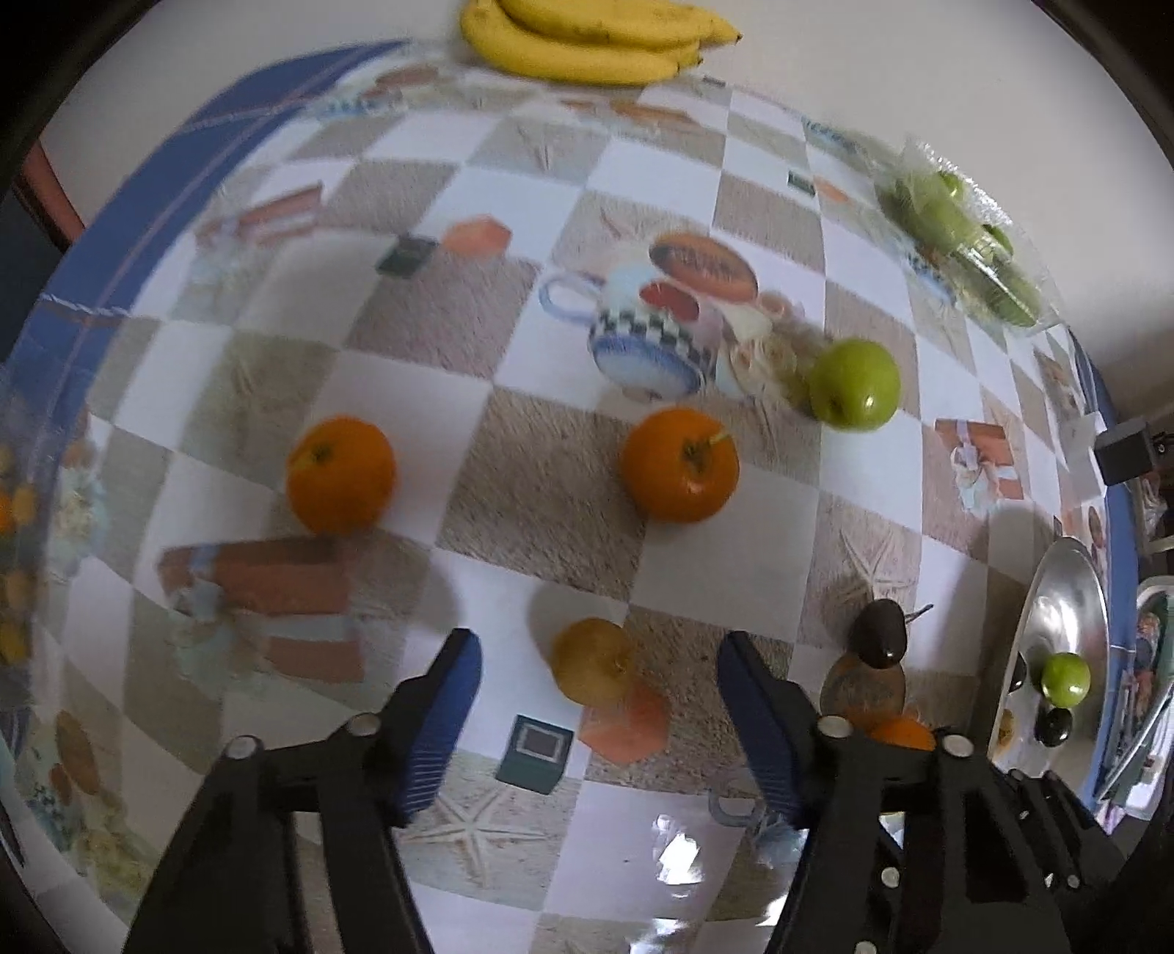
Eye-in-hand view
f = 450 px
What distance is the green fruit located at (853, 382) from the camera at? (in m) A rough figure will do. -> 0.15 m
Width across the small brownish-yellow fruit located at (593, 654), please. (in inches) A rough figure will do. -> 1 in
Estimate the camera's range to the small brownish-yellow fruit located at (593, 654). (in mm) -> 121 mm
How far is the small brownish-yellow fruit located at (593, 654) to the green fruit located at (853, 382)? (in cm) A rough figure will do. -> 13 cm
